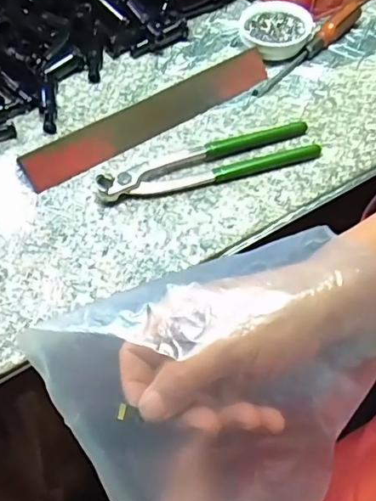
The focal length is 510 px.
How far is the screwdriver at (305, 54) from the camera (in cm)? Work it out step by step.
Edge pixels: (252, 93), (365, 1)
Real span across the line of sight ≈ 14.8 cm
Apparent span = √((365 − 252)² + (93 − 1)²) = 146 px
Distance from the camera = focal length × real span / apparent span = 510 × 14.8 / 146 = 51.7 cm
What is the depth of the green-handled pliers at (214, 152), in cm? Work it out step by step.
Edge pixels: (96, 186), (305, 134)
Real span across the line of sight ≈ 19.3 cm
Apparent span = √((305 − 96)² + (186 − 134)²) = 215 px
Distance from the camera = focal length × real span / apparent span = 510 × 19.3 / 215 = 45.8 cm
